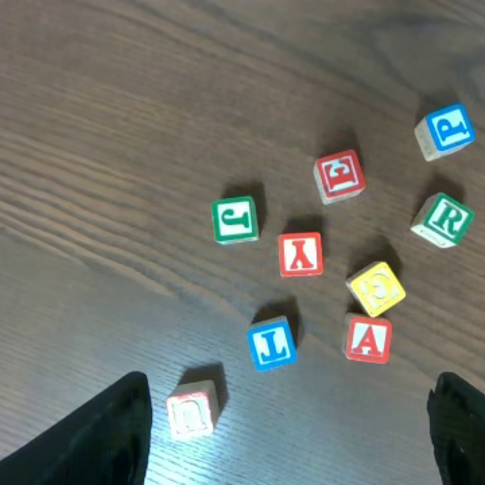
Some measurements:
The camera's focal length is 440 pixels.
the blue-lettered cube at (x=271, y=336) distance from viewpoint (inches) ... 12.2
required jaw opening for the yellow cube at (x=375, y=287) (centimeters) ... 3.2
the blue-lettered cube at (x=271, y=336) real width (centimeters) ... 3.1
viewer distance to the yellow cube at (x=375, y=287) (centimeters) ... 31.2
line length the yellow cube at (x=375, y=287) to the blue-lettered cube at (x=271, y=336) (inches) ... 3.2
